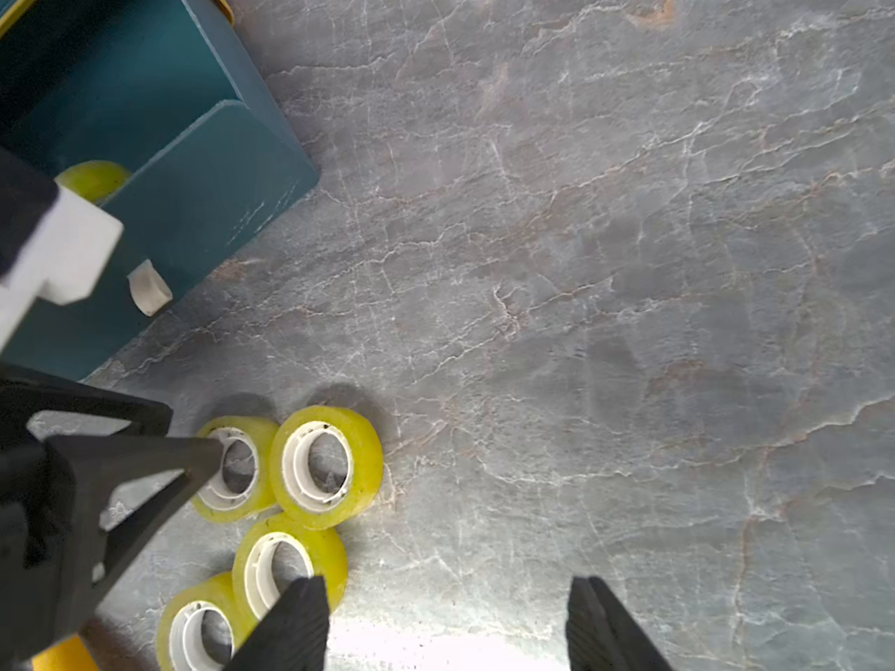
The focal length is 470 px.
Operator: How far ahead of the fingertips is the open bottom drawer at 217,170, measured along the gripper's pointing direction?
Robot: About 5.8 inches
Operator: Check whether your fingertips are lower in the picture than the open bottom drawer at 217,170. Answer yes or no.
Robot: Yes
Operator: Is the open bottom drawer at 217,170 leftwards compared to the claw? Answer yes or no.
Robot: Yes
